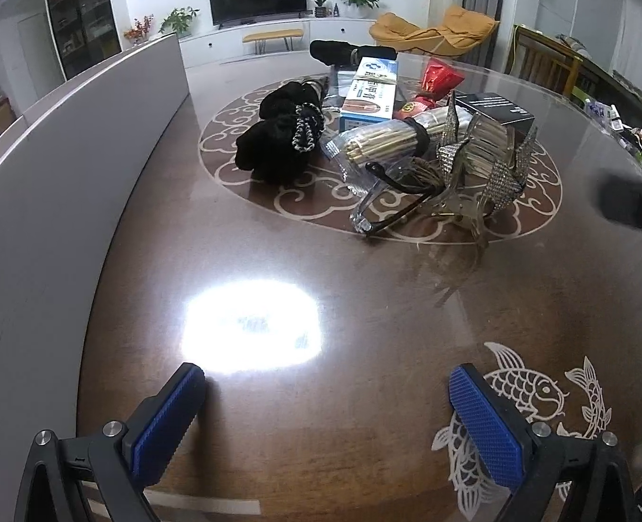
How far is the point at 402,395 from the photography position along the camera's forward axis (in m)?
0.108

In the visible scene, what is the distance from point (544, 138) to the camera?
259mm

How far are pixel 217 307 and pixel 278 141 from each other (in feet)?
0.340

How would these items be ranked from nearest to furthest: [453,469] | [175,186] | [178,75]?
1. [453,469]
2. [175,186]
3. [178,75]

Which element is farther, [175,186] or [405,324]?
[175,186]

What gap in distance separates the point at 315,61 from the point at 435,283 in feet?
1.515

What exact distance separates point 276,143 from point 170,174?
0.108 meters

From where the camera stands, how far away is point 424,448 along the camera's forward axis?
0.093 metres

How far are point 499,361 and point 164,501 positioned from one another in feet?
0.545

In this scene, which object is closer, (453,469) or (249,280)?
(453,469)

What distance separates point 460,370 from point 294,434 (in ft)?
0.232

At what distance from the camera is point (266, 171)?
0.609ft

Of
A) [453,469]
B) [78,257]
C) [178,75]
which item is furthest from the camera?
[178,75]

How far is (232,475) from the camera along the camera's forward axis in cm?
8.8

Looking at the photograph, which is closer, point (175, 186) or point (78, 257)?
point (78, 257)

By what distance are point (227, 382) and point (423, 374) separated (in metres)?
0.085

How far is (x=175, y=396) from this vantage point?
0.273 feet

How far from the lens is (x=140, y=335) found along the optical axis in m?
0.126

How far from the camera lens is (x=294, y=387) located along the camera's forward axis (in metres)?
0.112

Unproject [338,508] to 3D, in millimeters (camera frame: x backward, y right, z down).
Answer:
(-80, 6, 92)

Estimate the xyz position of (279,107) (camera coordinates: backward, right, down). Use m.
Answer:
(-0.193, -0.031, -0.114)

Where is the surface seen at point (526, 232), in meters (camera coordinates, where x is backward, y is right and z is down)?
(-0.166, 0.143, -0.022)

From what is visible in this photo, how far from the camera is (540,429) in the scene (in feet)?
0.185
